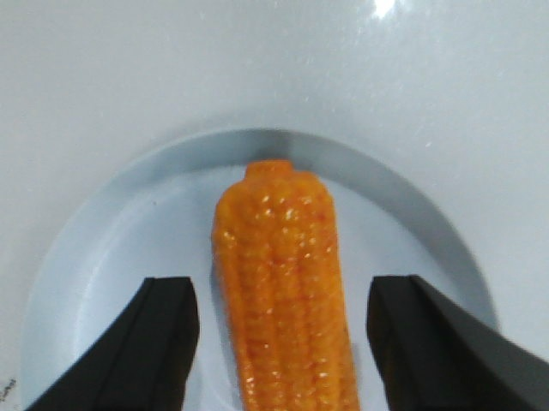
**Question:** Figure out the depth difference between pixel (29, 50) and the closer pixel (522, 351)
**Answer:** 4.3 in.

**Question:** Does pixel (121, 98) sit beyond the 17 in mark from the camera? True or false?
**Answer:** False.

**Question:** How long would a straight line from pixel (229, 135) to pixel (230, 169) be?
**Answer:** 0.7 in.

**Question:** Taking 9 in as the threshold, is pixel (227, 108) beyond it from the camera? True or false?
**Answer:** False.

